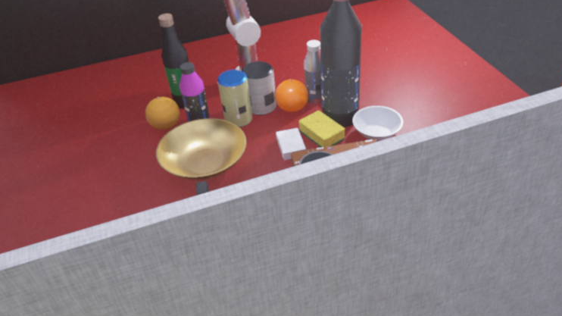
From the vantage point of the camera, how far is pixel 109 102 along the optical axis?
133.6cm

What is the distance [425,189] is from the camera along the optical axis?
632 millimetres

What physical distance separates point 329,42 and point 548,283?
2.079 feet

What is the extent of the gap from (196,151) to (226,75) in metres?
0.184

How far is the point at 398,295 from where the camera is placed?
778mm

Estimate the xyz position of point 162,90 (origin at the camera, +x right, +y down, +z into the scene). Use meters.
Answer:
(-0.308, -0.176, 1.360)

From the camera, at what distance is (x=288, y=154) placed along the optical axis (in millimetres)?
1114

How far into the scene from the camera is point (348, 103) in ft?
3.769

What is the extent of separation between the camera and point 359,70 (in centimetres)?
111.6

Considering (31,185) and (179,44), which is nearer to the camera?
(31,185)

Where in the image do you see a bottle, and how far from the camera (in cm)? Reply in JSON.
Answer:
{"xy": [173, 57], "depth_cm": 119.8}

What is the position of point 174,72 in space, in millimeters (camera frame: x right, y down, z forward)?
(-249, -200, 1222)

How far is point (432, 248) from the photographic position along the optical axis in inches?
28.58

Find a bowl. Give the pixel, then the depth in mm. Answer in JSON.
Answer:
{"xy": [201, 148], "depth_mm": 1166}

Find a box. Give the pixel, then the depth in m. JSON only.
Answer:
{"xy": [289, 142], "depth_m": 1.133}

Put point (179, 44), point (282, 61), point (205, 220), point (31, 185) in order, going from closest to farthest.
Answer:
point (205, 220) < point (31, 185) < point (179, 44) < point (282, 61)

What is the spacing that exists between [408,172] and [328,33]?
1.719ft

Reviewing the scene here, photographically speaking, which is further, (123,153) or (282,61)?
(282,61)

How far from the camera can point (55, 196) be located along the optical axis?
42.99 inches

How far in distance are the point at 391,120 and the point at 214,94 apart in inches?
18.04
